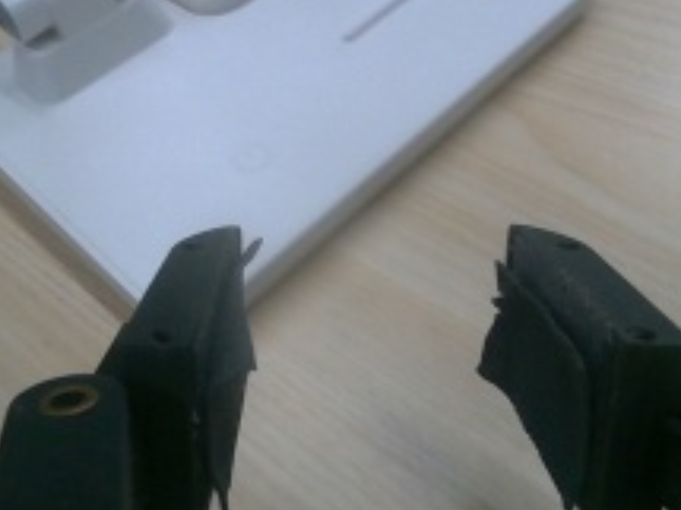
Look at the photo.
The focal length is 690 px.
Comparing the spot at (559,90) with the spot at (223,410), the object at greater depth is the spot at (559,90).
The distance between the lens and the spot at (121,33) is 19.2 centimeters.
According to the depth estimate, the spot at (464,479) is 13.1 centimeters from the camera.
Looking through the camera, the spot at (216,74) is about 18.9 centimeters away.
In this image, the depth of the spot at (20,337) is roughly 16.1 centimeters.
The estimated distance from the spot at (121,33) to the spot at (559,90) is 12.4 centimeters.
